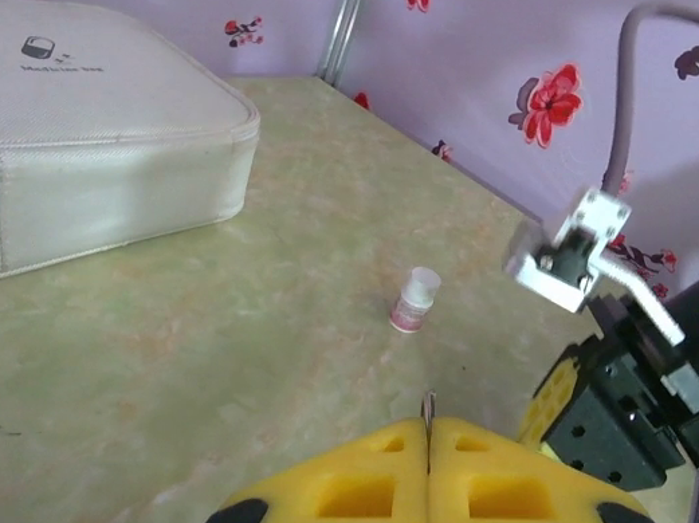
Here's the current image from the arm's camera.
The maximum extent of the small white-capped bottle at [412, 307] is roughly 57 millimeters.
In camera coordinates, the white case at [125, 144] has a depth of 344 millimeters.
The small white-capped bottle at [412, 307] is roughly 26 millimeters across.
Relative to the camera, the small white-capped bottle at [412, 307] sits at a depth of 421 millimeters.
